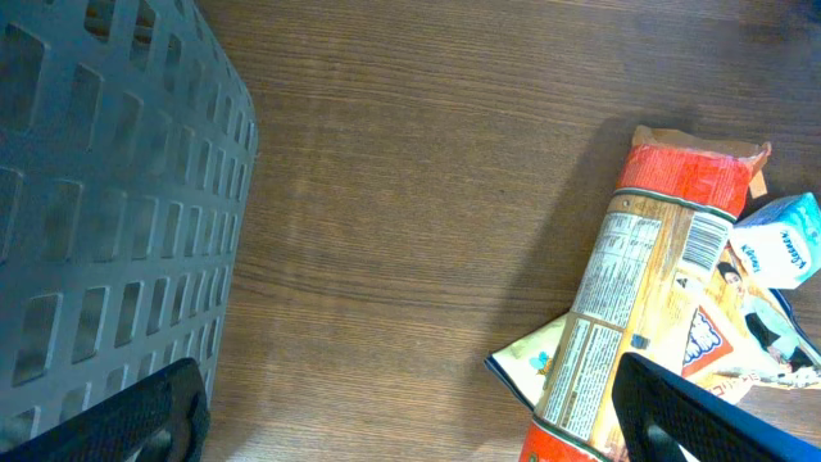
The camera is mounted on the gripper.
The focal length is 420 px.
By how much, and which way, is the grey basket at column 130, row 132 off to the side of the gripper? Report lengths in inches. Number only. Count left as positive.
4.4

How far does the arm still need to advance before the fingertips are even with the grey basket? Report lengths in inches. Number only.
3.7

